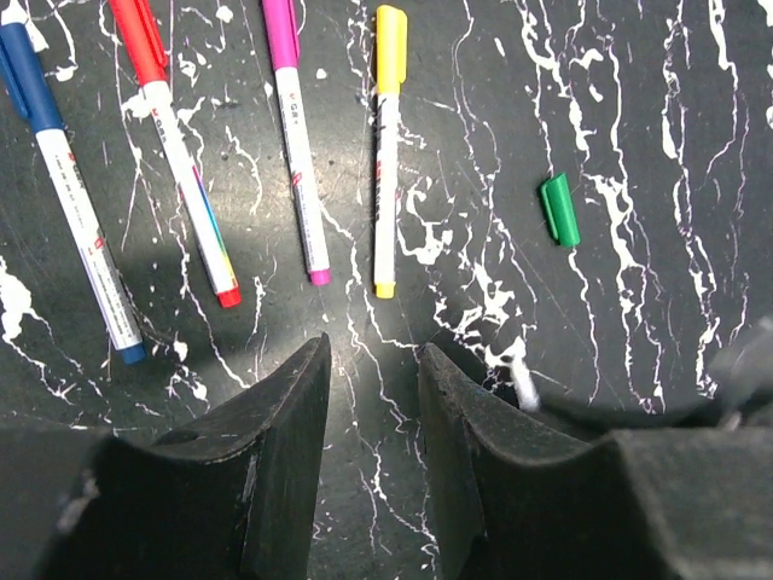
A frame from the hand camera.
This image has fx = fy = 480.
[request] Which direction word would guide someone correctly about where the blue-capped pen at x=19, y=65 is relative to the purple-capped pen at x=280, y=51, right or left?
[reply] left
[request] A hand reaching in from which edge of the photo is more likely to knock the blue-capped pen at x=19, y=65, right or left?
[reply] left
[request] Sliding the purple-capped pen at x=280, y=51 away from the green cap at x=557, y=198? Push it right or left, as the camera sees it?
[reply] left
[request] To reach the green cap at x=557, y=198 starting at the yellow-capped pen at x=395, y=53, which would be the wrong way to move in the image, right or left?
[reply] left
